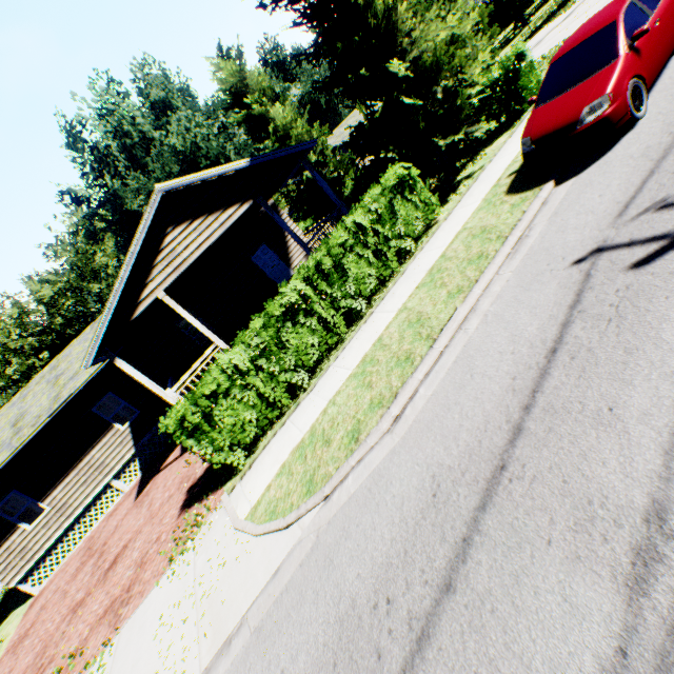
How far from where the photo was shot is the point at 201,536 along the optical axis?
285 inches

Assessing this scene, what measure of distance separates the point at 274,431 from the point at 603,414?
21.5ft

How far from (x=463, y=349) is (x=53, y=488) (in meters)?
17.7

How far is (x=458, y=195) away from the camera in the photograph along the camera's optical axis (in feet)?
35.4

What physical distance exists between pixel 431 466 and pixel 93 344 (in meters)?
10.4

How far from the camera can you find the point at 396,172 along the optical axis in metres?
9.88

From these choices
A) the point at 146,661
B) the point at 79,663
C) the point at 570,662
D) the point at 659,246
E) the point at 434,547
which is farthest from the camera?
the point at 79,663

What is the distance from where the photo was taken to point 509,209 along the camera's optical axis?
7.36 m

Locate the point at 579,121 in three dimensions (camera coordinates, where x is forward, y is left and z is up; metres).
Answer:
(6.27, -4.52, 4.01)

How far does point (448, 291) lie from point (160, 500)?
433 inches

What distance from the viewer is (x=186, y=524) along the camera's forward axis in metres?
8.12

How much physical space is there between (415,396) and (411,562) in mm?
2406

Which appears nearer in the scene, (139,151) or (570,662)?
(570,662)

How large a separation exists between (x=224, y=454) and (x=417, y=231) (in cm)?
822

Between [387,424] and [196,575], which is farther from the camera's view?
[196,575]

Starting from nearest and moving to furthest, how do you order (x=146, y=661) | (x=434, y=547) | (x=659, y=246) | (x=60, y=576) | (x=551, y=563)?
(x=551, y=563)
(x=434, y=547)
(x=659, y=246)
(x=146, y=661)
(x=60, y=576)

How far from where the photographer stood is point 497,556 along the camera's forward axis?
9.86ft

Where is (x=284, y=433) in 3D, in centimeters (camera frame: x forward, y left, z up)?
(761, 118, -218)

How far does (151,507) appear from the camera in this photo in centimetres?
1125

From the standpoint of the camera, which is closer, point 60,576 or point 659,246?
point 659,246

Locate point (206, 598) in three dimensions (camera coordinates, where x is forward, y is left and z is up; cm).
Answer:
(553, 213, -429)

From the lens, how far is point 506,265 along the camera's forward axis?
20.2 feet

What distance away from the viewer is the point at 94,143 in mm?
47125
